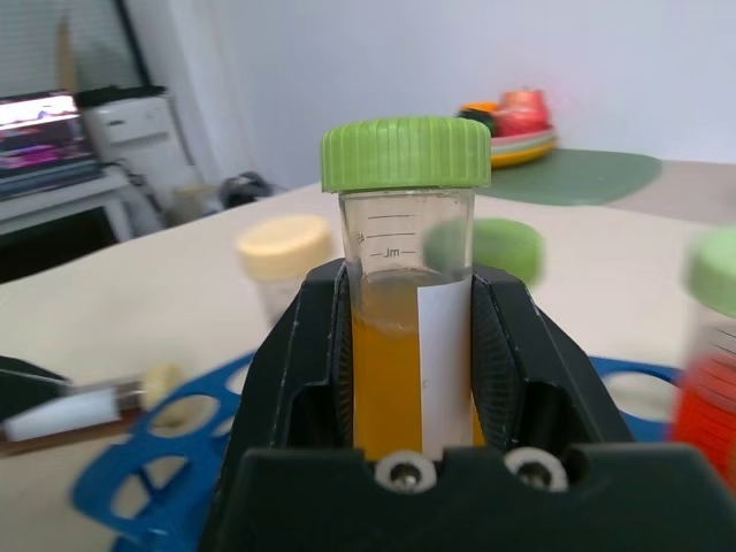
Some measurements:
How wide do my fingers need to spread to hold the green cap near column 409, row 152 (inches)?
0.5in
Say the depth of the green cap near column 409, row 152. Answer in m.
0.075m
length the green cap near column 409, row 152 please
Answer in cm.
3.0cm
